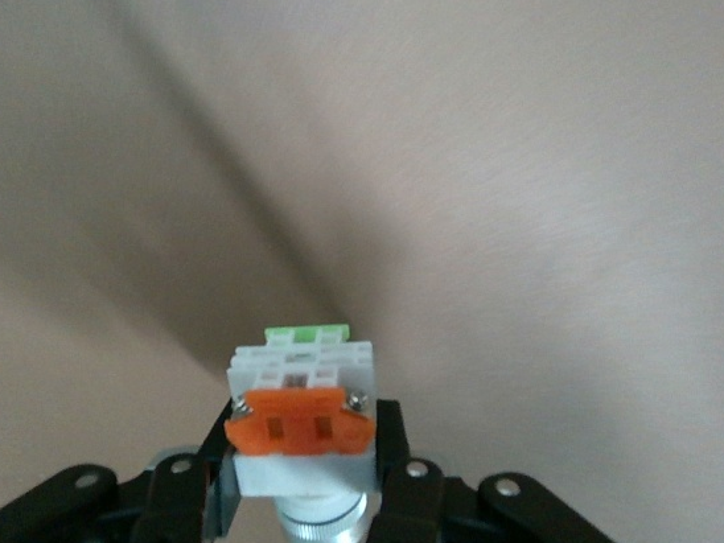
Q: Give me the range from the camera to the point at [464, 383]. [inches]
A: 7 in.
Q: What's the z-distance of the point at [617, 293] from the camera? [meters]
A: 0.17 m.
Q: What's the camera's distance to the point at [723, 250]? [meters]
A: 0.17 m.
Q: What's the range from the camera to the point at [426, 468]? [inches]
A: 5 in.
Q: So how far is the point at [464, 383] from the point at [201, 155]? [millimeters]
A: 119 mm.
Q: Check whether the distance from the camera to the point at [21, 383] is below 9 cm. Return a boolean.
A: False
